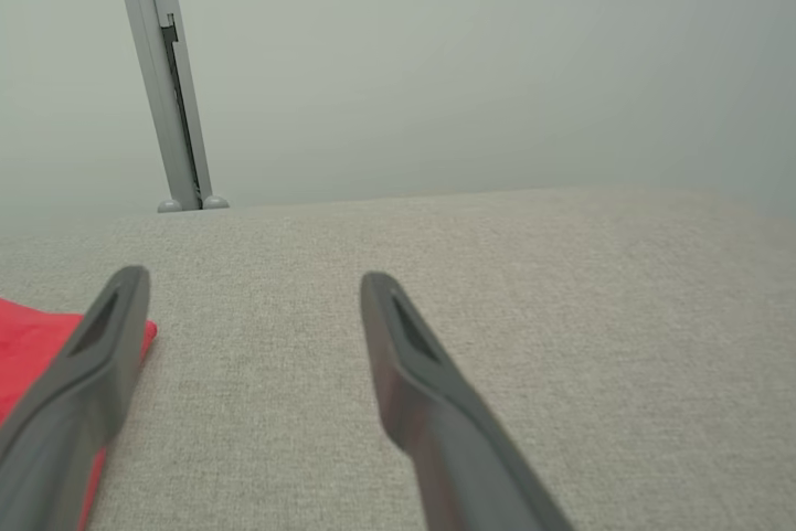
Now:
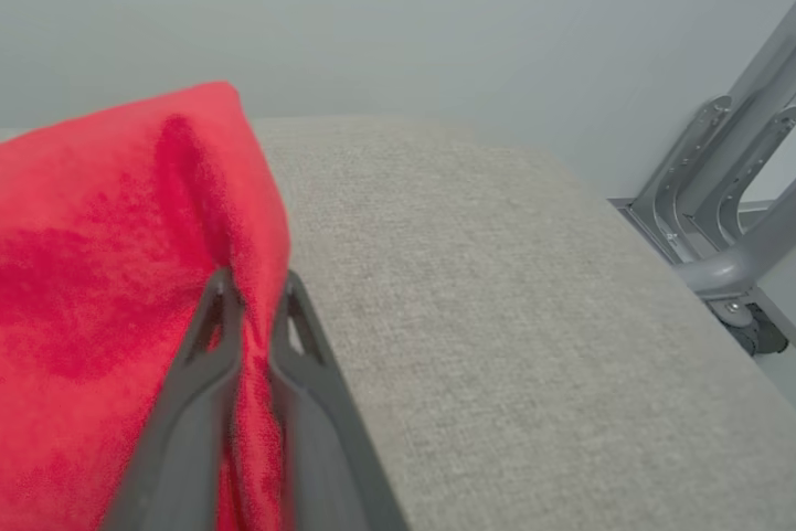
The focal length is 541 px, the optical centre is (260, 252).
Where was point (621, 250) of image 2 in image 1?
[795, 234]
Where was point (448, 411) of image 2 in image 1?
[688, 287]
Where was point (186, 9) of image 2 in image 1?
[454, 135]
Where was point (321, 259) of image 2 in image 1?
[602, 235]
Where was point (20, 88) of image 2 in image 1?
[335, 193]
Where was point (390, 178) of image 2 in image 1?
[634, 204]
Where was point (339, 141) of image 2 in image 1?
[596, 189]
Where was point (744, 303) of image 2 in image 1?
out of view
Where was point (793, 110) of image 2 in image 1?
out of view
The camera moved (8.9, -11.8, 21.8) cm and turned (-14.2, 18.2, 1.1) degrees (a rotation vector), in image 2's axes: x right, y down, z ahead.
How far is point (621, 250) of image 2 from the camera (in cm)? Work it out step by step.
Same point in image 1: (795, 234)
Lens distortion: too large to triangulate
Estimated depth ≈ 22.5 cm
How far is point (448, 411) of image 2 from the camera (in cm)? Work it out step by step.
Same point in image 1: (688, 287)
Lens distortion: too large to triangulate
Estimated depth ≈ 16.1 cm
